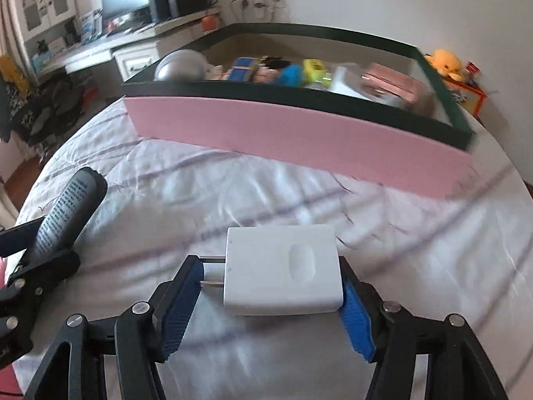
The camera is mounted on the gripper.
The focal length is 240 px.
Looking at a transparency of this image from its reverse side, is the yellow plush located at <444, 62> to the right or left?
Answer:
Left.
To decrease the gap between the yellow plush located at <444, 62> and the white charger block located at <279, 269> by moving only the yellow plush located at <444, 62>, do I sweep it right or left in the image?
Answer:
Left.
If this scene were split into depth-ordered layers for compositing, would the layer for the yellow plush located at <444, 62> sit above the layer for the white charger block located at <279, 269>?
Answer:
No.
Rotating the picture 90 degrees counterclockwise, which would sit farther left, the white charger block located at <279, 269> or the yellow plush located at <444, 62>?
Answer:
The yellow plush.
